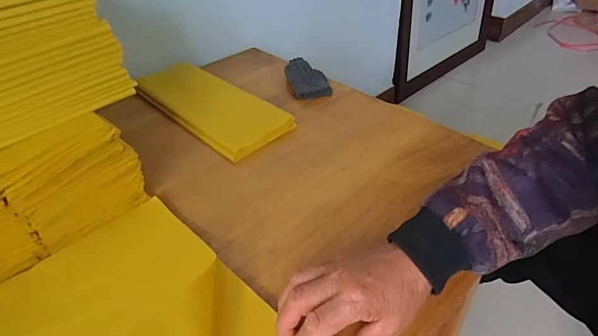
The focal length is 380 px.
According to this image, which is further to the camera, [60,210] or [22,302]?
[60,210]

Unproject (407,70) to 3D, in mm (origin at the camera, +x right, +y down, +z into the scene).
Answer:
(447, -402, 1533)

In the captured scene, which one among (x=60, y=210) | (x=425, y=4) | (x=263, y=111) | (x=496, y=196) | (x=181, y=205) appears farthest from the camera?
(x=425, y=4)

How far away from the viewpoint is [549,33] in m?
1.952

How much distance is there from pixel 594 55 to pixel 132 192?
7.149 ft

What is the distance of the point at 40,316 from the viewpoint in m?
0.364

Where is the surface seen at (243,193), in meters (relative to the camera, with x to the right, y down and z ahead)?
(-0.072, 0.033, 0.495)

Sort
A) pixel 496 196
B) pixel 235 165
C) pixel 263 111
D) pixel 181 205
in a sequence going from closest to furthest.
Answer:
pixel 496 196 → pixel 181 205 → pixel 235 165 → pixel 263 111

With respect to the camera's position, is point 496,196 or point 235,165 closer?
point 496,196

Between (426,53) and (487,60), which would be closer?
(426,53)

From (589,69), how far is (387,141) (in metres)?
1.811

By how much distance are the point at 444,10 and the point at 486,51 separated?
46.2cm

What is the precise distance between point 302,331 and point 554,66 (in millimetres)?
2059

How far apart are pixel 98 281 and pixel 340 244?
25.1cm

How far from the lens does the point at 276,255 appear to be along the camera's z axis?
0.415 m

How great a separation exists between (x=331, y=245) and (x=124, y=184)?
25.5 centimetres

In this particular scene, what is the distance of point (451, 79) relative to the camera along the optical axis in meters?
1.649

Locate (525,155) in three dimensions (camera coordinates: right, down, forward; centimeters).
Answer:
(19.7, -1.1, 32.0)

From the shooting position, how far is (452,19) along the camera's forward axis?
1574mm

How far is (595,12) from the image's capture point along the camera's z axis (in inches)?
79.10

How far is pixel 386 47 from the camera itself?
145.5cm

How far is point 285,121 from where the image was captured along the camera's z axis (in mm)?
597

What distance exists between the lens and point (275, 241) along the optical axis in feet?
1.408
